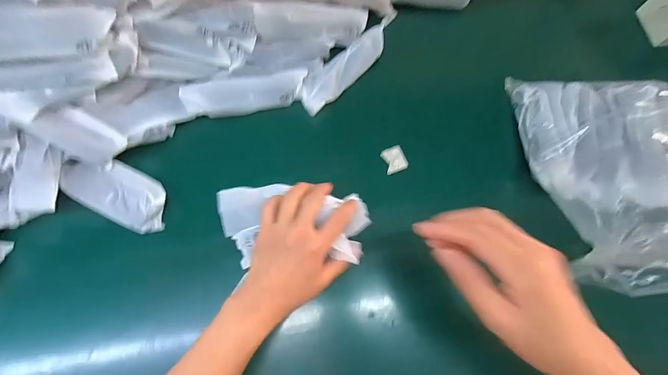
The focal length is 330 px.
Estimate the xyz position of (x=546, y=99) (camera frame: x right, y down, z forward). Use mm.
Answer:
(253, -105, 390)

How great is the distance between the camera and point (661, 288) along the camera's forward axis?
0.741 feet

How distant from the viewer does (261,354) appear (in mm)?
388

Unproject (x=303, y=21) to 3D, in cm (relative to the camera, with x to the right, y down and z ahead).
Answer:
(-3.7, -20.1, 39.5)

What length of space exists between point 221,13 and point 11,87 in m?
0.214

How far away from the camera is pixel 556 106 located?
0.383 metres

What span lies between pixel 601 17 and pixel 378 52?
1.236 feet

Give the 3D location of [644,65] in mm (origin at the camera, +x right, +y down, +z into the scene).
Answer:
(448, -176, 473)

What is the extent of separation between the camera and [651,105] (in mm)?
355

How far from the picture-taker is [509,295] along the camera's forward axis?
0.704ft

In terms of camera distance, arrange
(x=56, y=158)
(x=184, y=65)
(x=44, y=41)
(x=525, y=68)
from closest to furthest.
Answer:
(x=44, y=41) < (x=56, y=158) < (x=184, y=65) < (x=525, y=68)

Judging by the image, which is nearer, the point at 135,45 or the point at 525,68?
the point at 135,45

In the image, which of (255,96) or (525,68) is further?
(525,68)

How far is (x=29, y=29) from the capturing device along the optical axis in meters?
0.299

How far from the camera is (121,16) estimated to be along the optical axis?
33.4 centimetres

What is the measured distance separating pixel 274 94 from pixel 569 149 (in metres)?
0.354

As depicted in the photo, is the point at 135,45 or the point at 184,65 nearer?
the point at 135,45

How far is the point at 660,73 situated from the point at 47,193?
0.786m

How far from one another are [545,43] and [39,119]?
74.3 cm

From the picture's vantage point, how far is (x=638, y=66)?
479mm

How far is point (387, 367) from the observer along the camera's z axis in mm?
428

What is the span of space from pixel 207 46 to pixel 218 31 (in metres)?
0.022

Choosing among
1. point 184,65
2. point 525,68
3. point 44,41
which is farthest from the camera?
point 525,68
